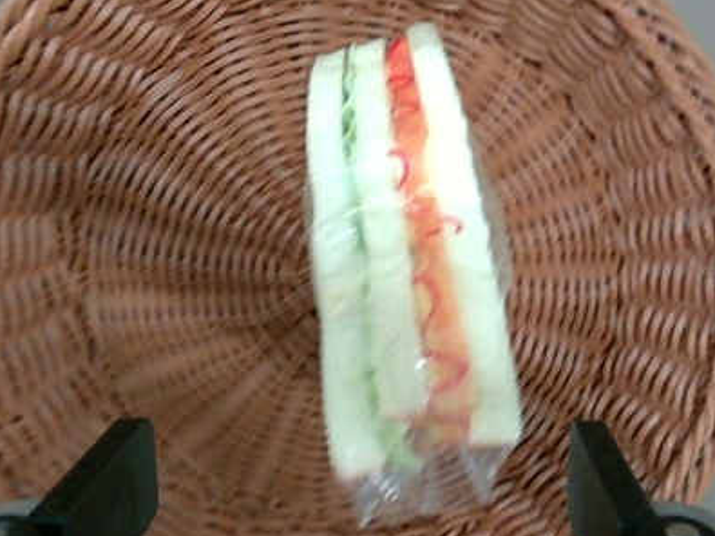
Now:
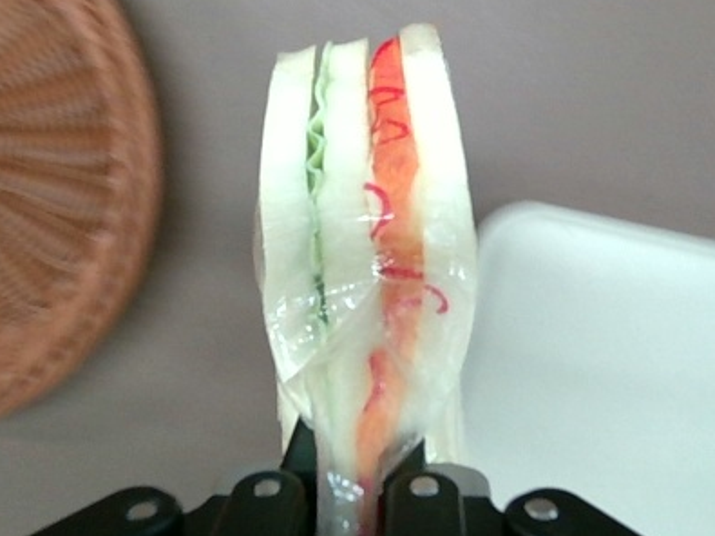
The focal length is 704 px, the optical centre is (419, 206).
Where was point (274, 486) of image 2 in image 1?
on the gripper
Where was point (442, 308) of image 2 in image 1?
moved
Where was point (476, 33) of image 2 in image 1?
out of view
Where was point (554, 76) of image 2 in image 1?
out of view
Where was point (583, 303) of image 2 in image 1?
out of view
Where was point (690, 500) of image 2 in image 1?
out of view
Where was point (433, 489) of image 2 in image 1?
on the gripper
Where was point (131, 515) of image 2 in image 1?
on the gripper
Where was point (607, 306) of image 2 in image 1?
out of view
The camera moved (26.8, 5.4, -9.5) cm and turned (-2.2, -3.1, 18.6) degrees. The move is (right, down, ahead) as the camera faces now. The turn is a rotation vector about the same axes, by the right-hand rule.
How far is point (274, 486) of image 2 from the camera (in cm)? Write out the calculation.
Same point in image 1: it moves with the camera, so can't triangulate
Estimated depth ~ 11.7 cm
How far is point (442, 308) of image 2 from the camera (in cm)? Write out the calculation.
Same point in image 1: it moved, so can't triangulate
Estimated depth ~ 14.6 cm
